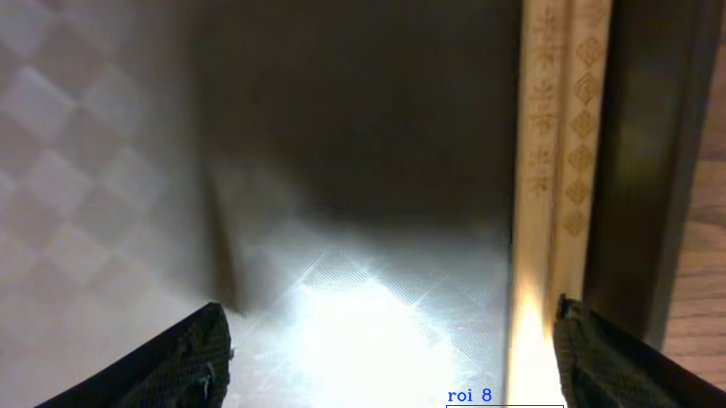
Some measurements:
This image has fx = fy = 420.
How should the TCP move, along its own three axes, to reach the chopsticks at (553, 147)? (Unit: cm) right: 3.5 cm, up: 4.2 cm, forward: 1.1 cm
